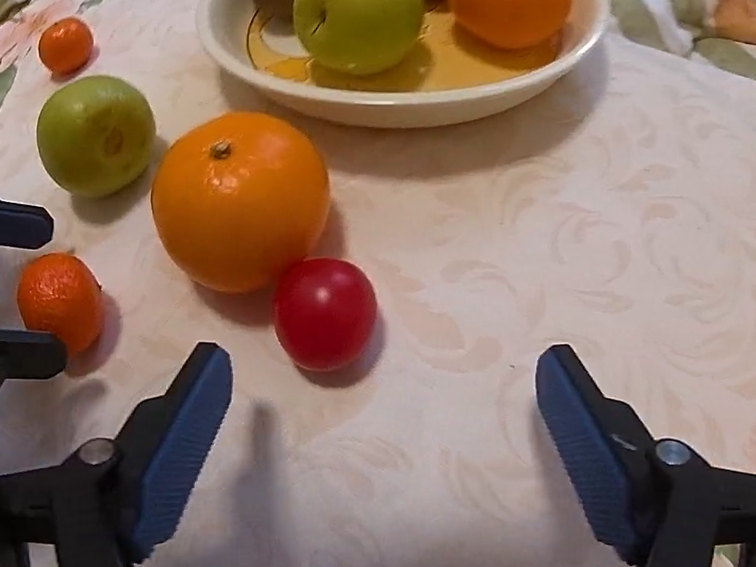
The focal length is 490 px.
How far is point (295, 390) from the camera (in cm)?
14.3
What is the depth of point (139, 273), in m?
0.170
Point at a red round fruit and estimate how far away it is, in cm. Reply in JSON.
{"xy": [324, 301], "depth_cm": 13.3}
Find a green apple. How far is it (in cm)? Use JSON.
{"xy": [360, 9], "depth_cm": 17.5}
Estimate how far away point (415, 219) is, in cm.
17.5
